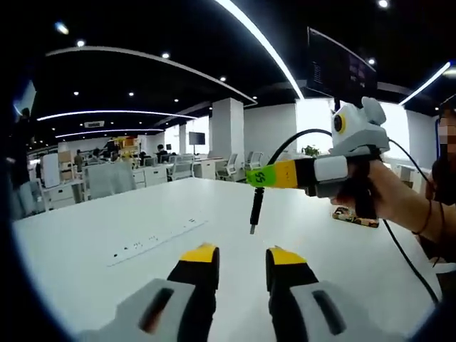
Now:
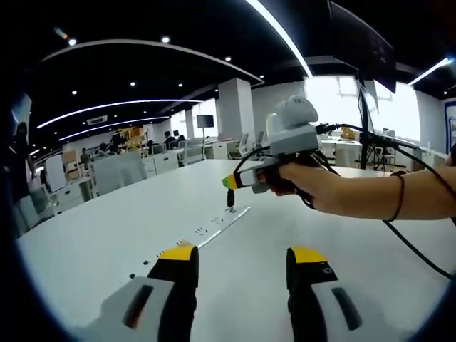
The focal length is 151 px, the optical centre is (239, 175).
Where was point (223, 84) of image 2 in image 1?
[217, 103]
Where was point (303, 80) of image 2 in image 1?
[294, 103]
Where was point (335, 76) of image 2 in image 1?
[326, 99]
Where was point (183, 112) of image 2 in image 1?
[177, 126]
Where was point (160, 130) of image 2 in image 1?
[154, 142]
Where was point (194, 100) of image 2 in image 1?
[189, 116]
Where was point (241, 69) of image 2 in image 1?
[235, 89]
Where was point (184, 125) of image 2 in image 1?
[177, 139]
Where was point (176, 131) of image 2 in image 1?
[169, 145]
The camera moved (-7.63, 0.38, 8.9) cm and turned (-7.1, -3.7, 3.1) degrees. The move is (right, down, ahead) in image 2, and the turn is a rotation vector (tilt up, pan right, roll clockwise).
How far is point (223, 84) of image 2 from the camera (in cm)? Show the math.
Same point in image 1: (217, 103)
Lens distortion: too large to triangulate
Depth ≈ 380.8 cm
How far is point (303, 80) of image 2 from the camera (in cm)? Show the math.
Same point in image 1: (294, 103)
Lens distortion: too large to triangulate
Depth ≈ 366.3 cm
